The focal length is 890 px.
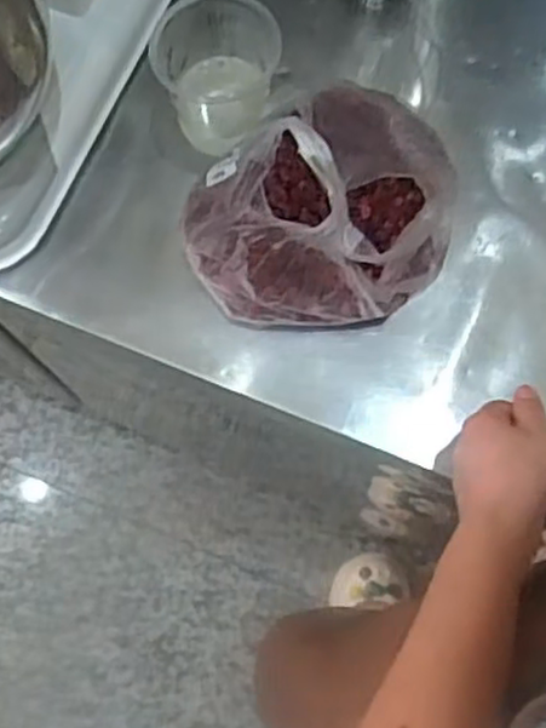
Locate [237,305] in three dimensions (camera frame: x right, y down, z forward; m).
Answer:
(-0.026, -0.043, 0.651)

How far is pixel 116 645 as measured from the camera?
135.4 cm

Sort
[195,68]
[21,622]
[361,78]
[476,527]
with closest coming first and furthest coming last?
[476,527]
[195,68]
[361,78]
[21,622]

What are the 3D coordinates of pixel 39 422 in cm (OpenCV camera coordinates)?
(-38.3, 9.4, 145.2)

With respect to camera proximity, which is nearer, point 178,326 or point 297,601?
point 178,326

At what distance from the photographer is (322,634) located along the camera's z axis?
28.76 inches

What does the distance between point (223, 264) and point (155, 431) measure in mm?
822

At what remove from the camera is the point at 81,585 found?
1384mm

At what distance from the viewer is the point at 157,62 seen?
0.648m

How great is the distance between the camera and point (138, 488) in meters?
1.417

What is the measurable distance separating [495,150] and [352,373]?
0.720 feet

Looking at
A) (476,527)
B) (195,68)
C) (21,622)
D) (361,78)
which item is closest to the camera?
(476,527)

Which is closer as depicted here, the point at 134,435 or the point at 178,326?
the point at 178,326

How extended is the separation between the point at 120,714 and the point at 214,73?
0.987 m

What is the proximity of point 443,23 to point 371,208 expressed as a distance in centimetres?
19.9

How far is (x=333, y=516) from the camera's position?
1.392m

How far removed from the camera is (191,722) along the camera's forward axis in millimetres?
1321

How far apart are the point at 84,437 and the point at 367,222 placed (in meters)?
0.890

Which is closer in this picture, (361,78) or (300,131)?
(300,131)

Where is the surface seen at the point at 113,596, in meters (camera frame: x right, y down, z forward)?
(-0.246, 0.356, 1.379)

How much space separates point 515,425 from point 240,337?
219 mm

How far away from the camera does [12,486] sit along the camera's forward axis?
1429 mm

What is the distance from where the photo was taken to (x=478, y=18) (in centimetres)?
74.3
